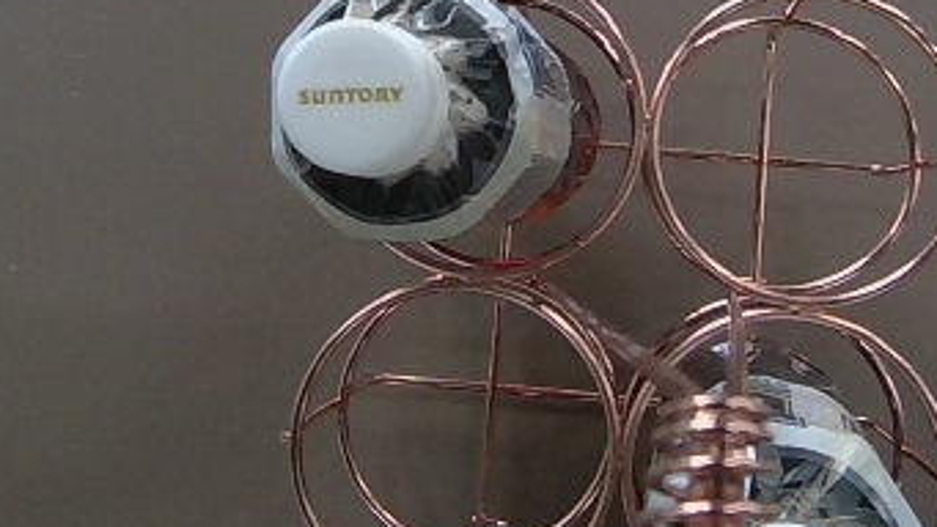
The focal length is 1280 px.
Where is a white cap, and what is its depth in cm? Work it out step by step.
Location: (361, 105)
Edges: (276, 98), (446, 98)
Apparent size = 446 - 276 = 170 px
Actual size ≈ 3.8 cm
Depth = focal length * actual size / apparent size = 1280 * 3.8 / 170 = 28.6 cm
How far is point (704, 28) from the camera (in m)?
0.481
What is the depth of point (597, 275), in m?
0.468
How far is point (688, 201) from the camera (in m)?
0.475
